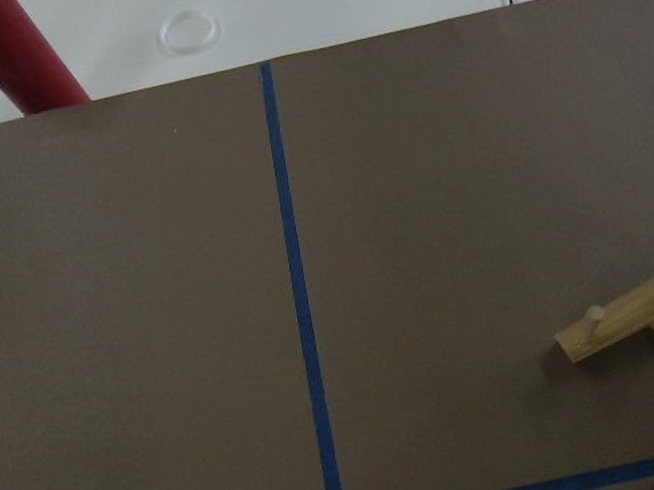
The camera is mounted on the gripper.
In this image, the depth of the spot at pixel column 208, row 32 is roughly 75.2 centimeters.
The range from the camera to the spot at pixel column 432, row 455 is 38.0 centimeters.
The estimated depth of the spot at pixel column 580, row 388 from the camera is 38.3 centimeters.
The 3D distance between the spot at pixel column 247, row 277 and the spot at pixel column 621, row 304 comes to 25.7 centimeters.
